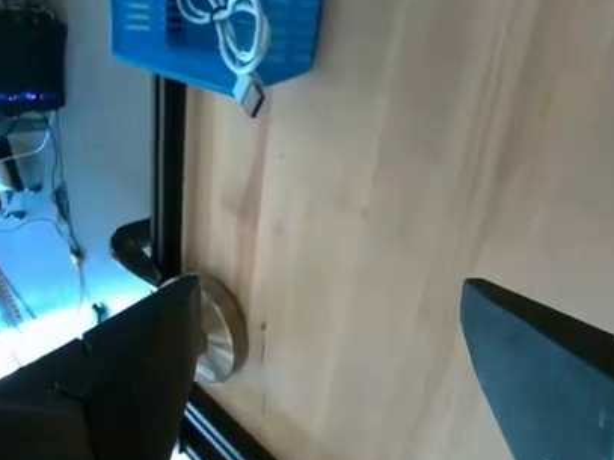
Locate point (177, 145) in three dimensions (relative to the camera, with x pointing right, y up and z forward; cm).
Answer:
(-10.7, 6.9, 39.6)

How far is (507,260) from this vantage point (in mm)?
235

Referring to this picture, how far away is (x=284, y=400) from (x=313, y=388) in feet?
0.127

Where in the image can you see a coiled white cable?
[228, 15]

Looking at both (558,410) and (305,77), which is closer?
(558,410)

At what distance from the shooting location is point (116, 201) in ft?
8.181

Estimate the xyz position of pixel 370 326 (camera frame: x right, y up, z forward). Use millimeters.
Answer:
(39, -59, 304)

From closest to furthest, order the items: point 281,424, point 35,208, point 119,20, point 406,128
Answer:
point 406,128 → point 119,20 → point 281,424 → point 35,208

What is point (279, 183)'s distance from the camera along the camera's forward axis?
13.07 inches

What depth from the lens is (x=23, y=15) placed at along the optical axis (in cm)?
239.4

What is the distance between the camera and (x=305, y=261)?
1.087 ft

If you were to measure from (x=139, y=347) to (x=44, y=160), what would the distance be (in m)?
3.447

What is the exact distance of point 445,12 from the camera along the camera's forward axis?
0.230 m

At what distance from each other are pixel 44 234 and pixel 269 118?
3496mm

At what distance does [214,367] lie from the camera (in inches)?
16.08

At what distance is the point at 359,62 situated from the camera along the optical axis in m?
0.269

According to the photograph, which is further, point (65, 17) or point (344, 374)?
point (65, 17)

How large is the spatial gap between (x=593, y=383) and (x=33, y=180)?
373.4 cm
